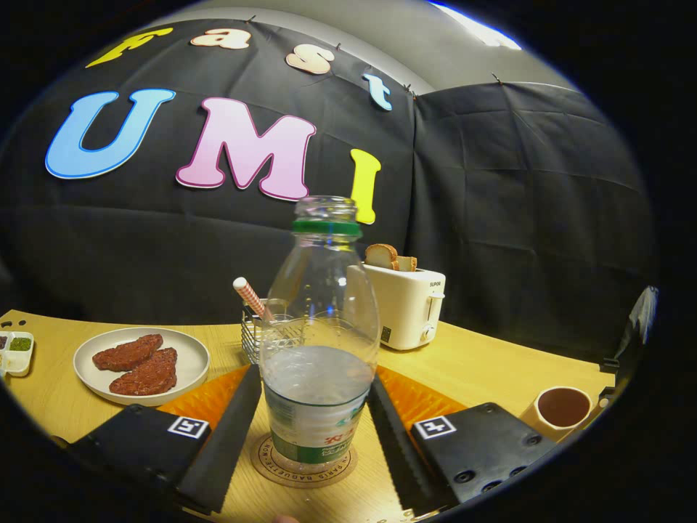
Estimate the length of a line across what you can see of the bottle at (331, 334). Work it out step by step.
Physical size ≈ 5.5 cm
Edges: (261, 334), (377, 334)
Apparent size = 377 - 261 = 116 px
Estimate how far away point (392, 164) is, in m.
0.857
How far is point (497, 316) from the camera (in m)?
0.744
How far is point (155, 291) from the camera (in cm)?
40.4
